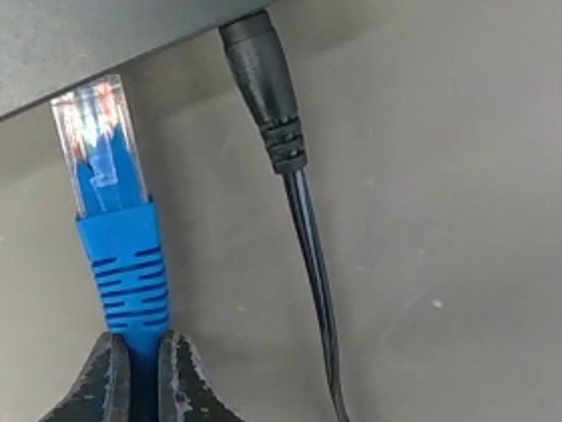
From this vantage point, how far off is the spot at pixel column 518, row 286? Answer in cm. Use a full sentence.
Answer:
The spot at pixel column 518, row 286 has a depth from the camera of 15.3 cm.
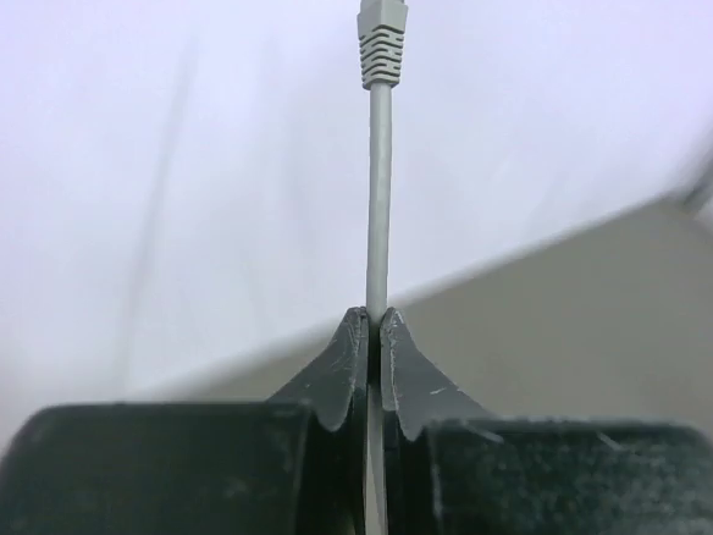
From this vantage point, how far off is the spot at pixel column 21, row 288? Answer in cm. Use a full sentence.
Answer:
The spot at pixel column 21, row 288 has a depth from the camera of 33.5 cm.
